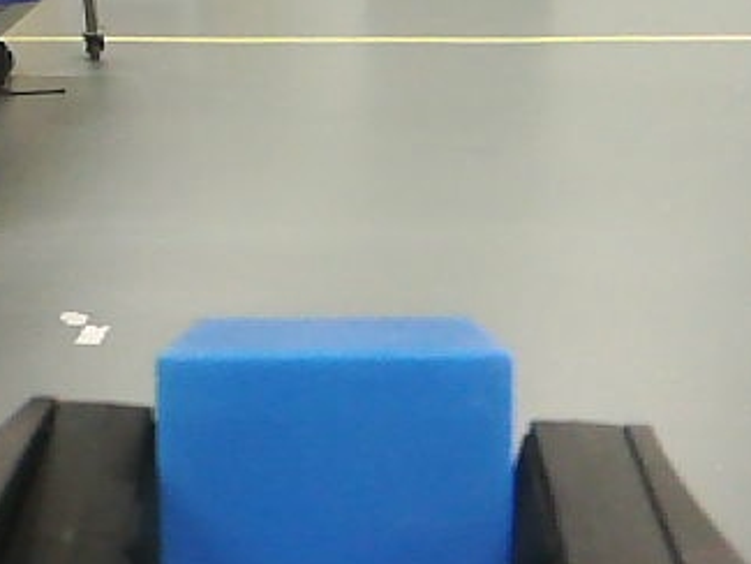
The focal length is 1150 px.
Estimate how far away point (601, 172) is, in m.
2.758
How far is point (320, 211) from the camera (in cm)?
263.0
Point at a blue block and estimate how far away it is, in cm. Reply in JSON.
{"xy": [333, 454], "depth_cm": 10.3}
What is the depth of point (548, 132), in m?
3.003
